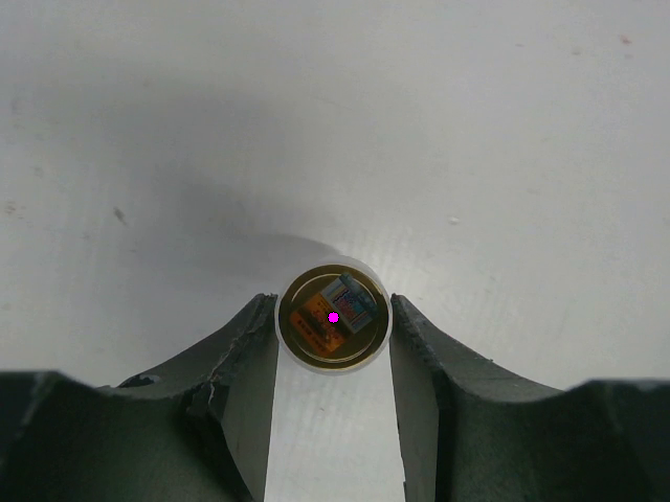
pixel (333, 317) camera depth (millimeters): 136
